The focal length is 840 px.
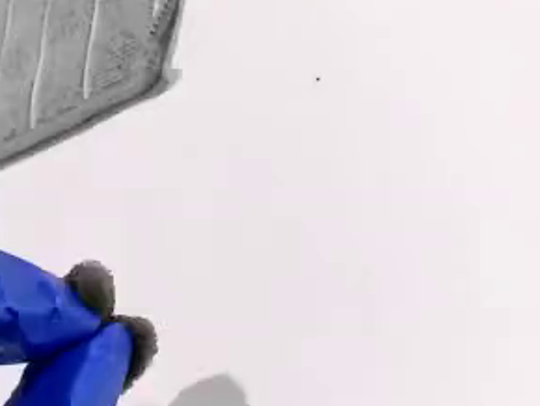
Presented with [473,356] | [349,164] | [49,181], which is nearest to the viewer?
[473,356]

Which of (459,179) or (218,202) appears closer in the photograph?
(459,179)

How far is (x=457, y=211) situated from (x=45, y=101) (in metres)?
0.123

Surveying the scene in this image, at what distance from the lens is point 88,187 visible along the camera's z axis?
19.0 centimetres

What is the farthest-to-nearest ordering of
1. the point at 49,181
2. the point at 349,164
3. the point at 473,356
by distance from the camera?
the point at 49,181 > the point at 349,164 > the point at 473,356

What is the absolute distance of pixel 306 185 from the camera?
0.485ft

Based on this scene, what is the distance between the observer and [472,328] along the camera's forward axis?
120 mm

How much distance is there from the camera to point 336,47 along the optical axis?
15.3 cm

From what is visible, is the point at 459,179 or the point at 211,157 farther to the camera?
the point at 211,157

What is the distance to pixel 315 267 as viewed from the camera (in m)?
0.141

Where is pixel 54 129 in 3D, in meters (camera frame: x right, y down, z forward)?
(-0.053, -0.018, 0.206)

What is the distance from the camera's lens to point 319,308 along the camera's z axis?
0.138 m

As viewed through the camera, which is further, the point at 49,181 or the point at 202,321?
the point at 49,181

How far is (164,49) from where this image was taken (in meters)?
0.186

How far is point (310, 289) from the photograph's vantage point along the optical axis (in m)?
0.140

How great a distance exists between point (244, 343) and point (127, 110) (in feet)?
0.224

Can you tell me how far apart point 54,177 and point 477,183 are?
0.111 m

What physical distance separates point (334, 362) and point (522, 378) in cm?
3.0

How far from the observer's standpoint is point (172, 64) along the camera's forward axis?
183 millimetres

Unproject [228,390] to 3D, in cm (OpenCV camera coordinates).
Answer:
(-0.7, 3.3, 14.5)

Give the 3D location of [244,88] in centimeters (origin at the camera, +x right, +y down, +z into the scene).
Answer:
(-0.5, -2.2, 16.5)

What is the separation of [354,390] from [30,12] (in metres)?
0.153

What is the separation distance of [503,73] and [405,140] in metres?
0.018
